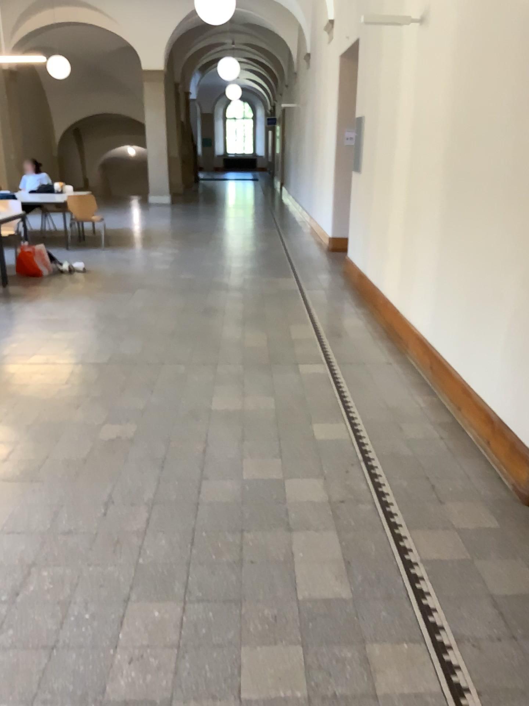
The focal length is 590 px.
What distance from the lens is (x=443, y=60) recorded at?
384cm

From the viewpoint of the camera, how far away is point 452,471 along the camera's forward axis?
116 inches

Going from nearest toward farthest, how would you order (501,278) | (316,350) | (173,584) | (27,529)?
(173,584) < (27,529) < (501,278) < (316,350)

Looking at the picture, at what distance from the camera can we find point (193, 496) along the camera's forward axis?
2721 mm

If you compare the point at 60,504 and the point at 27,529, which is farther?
the point at 60,504

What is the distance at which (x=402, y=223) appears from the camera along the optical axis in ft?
15.7

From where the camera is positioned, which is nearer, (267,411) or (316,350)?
(267,411)

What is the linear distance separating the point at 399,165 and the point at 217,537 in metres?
3.59

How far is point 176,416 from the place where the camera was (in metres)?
3.49

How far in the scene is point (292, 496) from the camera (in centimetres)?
273

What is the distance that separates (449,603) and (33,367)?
3.22 m

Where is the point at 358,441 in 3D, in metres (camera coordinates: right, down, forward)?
(0.52, 0.53, 3.24)

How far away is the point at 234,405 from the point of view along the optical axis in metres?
3.66

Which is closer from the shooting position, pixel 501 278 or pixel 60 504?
pixel 60 504

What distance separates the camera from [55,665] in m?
1.83

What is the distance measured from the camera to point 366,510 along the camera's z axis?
8.61 feet

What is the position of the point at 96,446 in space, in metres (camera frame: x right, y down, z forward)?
(-0.88, 0.54, 3.13)

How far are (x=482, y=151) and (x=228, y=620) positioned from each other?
2.64 meters

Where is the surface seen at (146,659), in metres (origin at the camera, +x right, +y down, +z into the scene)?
(-0.37, 0.98, 1.85)

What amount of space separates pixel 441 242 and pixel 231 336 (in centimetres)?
186

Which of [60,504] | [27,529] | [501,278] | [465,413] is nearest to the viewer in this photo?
[27,529]

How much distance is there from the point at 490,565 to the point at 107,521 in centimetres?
157

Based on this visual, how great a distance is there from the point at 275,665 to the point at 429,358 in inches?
105
